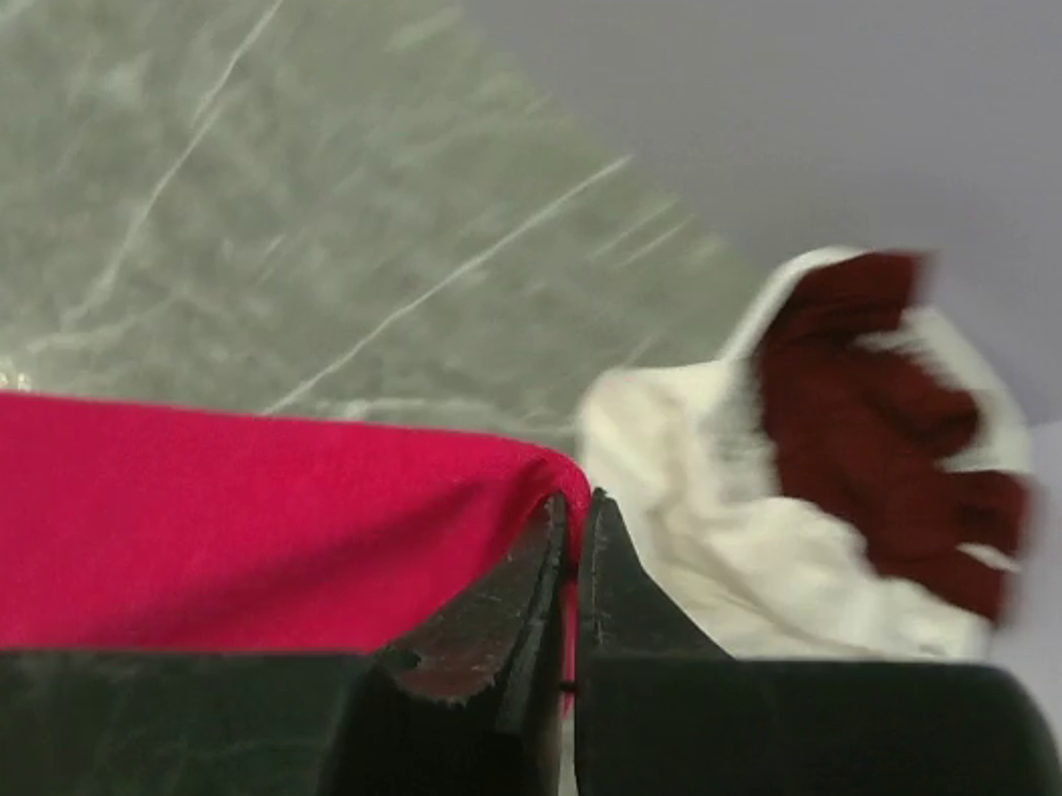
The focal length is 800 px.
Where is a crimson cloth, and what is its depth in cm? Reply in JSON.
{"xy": [861, 422], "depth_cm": 56.7}
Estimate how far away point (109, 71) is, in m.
0.46
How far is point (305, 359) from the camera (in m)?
0.47
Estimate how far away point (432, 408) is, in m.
0.50
